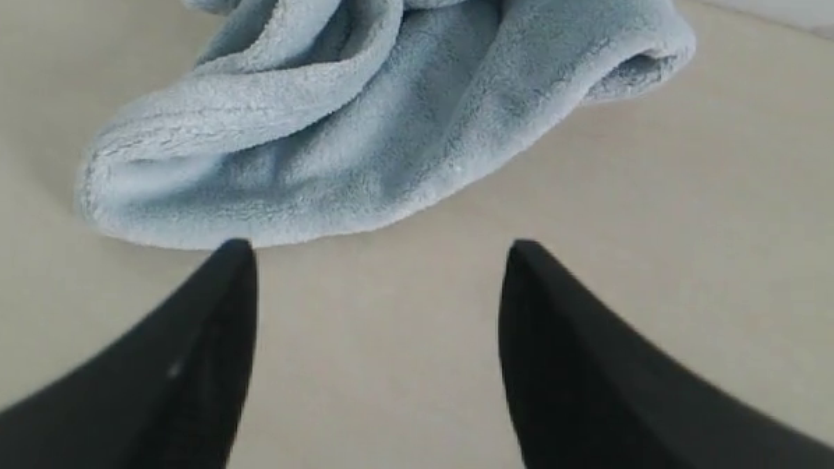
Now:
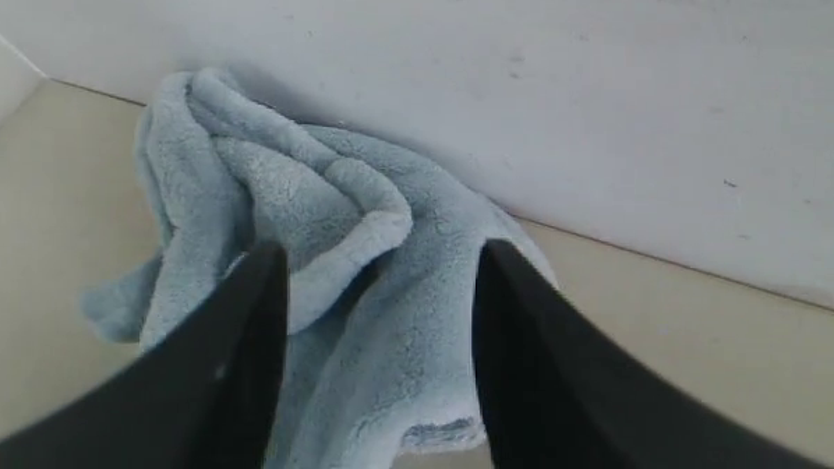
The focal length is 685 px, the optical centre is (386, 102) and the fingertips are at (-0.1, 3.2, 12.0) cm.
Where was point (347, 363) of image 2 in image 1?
[537, 20]
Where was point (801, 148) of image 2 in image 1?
out of view
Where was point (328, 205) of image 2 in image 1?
out of view
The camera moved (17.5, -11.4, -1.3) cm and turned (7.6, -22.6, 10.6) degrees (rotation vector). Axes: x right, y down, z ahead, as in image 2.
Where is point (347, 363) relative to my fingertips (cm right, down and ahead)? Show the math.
Same point in image 1: (537, 20)
Lens distortion: small
With the camera's turn undone = (537, 20) rotated by (-7.6, 22.6, -10.6) degrees = (847, 46)
Disparity in x = 847 - 347 = 500 px
Pixels from centre = 847 - 386 = 461 px
Depth = (focal length * move right - pixels from centre * move ahead) / disparity = (685 * 17.5 - 461 * (-1.3)) / 500 = (11987.5 - (-599.3)) / 500 = 12586.8 / 500 = 25.2 cm
Right of the camera = (x - centre x) * depth / focal length = (347 - 386) * 25.2 / 685 = -1.4 cm
Down from the camera = (y - centre y) * depth / focal length = (363 - 102) * 25.2 / 685 = 9.6 cm
Offset = (right, down, depth) - fingertips = (-1.4, 9.6, 25.2) - (-0.1, 3.2, 12.0) = (-1.3, 6.4, 13.2) cm
If I closed now, would that point be between the fingertips? no
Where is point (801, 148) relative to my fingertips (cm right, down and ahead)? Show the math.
Same point in image 1: out of view, so can't triangulate
Depth by eye ≈ 19.7 cm
Right of the camera = (x - centre x) * depth / focal length = (801 - 386) * 19.7 / 685 = 11.9 cm
Down from the camera = (y - centre y) * depth / focal length = (148 - 102) * 19.7 / 685 = 1.3 cm
Offset = (right, down, depth) - fingertips = (11.9, 1.3, 19.7) - (-0.1, 3.2, 12.0) = (12.0, -1.9, 7.7) cm
If I closed now, would that point be between the fingertips? no
